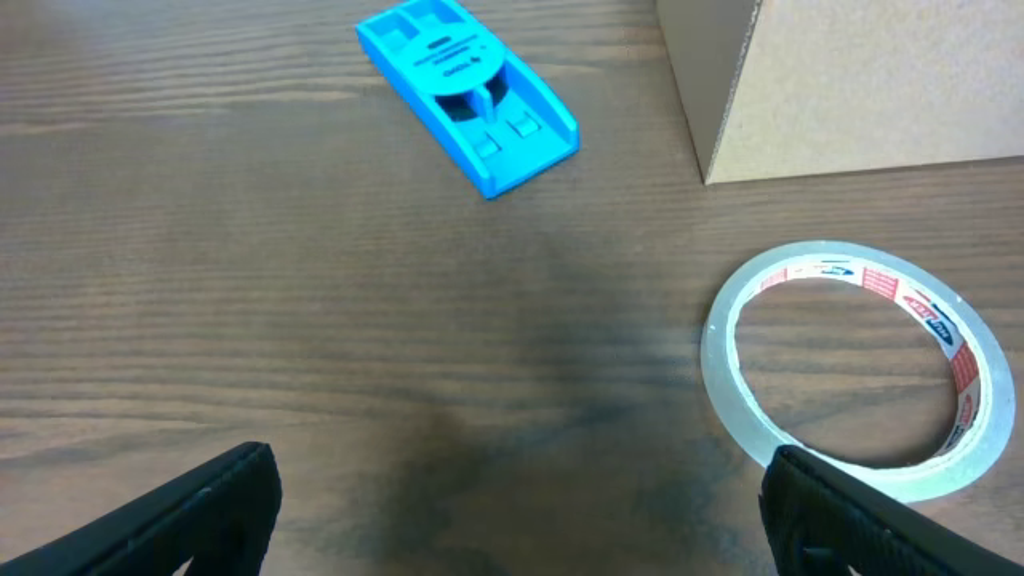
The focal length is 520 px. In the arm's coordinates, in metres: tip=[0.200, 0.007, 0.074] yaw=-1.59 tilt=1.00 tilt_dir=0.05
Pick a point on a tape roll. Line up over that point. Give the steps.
Tape roll: pixel (855, 264)
Going straight down, the gripper lands at: (538, 527)
Error right in the image ≈ 0.120 m
Error up in the image ≈ 0.087 m
Image right, in the arm's axes = (cos(yaw), sin(yaw)) = (cos(-1.59), sin(-1.59)) = (-0.019, -1.000)
Image up, in the arm's axes = (-sin(yaw), cos(yaw)) = (1.000, -0.019)
Move = error right × image right + error up × image up = 0.120 × (-0.019, -1.000) + 0.087 × (1.000, -0.019) = (0.085, -0.122) m
Goal = tip + move = (0.200, 0.007) + (0.085, -0.122) = (0.285, -0.115) m
Distance to move = √(0.085² + (-0.122)²) = 0.149 m
Already lined up (within 0.02 m)? 0.149 ≥ 0.02, so no
